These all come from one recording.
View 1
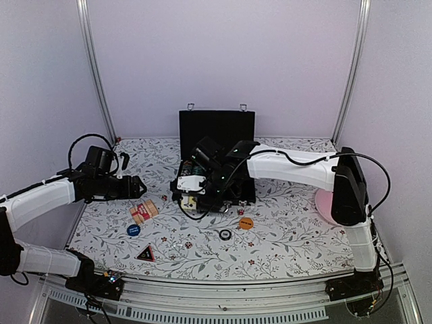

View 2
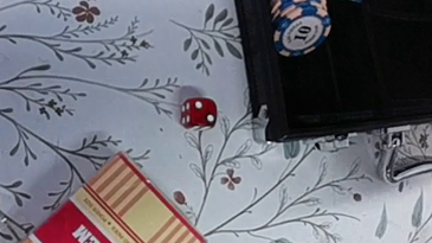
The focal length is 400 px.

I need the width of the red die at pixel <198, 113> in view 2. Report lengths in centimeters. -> 2
